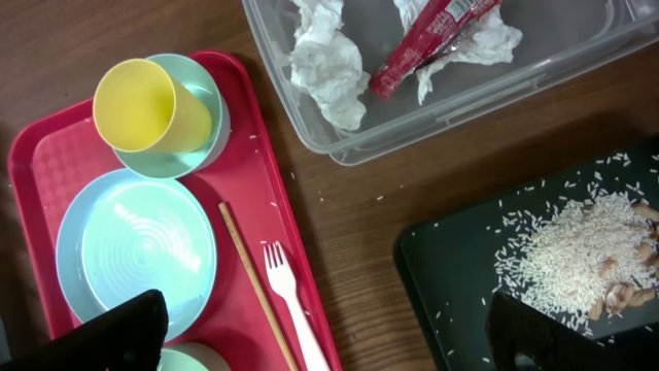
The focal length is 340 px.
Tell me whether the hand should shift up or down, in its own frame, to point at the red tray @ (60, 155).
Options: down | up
down
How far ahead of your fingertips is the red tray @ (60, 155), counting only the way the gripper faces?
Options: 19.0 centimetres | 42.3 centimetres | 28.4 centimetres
28.4 centimetres
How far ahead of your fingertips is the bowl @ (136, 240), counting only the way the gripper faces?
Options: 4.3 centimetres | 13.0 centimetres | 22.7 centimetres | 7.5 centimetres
22.7 centimetres
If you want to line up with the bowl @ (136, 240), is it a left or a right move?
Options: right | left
left
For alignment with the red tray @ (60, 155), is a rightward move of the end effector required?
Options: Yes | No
No
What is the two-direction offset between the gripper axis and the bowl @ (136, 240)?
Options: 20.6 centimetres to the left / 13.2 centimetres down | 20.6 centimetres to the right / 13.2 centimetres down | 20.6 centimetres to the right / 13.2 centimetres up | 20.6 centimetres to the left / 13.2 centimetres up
20.6 centimetres to the left / 13.2 centimetres down
